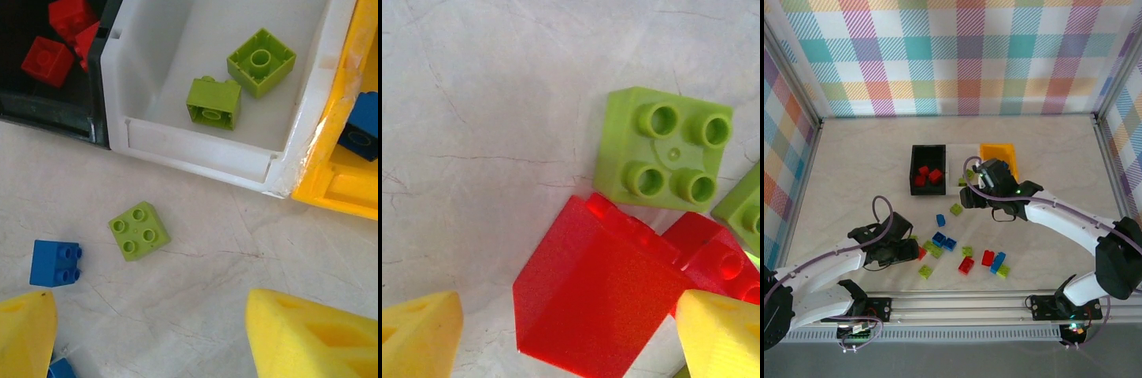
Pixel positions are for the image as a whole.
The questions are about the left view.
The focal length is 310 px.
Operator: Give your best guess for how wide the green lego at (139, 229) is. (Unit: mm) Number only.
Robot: 34
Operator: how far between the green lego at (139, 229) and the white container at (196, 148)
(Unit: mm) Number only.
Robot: 68
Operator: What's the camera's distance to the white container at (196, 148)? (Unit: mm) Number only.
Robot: 192
